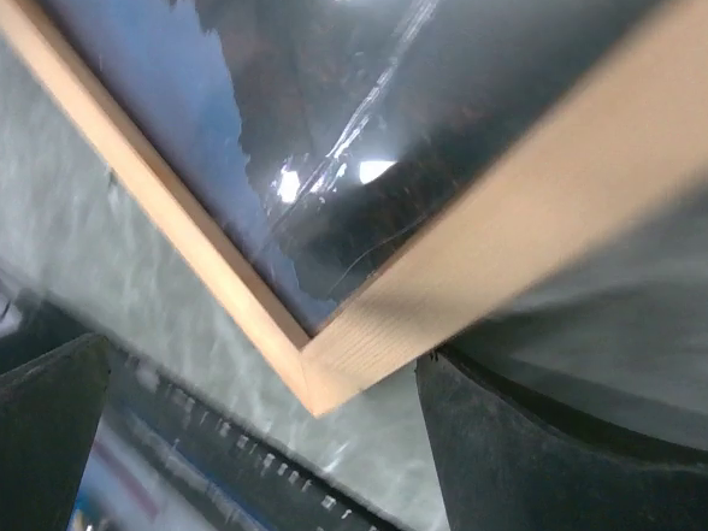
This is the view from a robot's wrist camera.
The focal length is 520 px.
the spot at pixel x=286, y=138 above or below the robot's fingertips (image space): Above
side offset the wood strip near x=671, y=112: Right by 6.3 centimeters
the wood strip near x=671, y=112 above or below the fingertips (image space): Above
